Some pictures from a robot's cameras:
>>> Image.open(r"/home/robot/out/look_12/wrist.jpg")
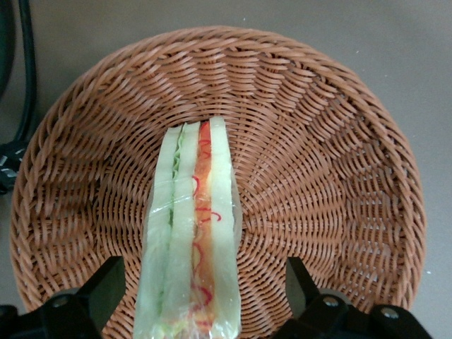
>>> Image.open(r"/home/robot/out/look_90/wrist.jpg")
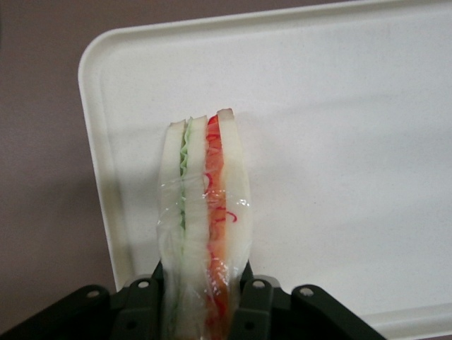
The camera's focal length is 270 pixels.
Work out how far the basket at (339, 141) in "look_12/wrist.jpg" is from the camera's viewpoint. 21.6 cm
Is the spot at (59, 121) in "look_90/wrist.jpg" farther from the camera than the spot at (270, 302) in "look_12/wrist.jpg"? no
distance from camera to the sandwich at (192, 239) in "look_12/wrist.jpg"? 14.4 cm
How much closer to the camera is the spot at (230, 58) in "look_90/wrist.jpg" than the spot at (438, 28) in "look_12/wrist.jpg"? 3.4 cm
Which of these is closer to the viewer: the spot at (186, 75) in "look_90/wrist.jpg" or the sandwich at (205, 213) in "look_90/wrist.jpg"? the sandwich at (205, 213) in "look_90/wrist.jpg"
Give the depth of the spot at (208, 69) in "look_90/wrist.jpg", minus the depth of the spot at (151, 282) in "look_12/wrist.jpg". 7.3 cm
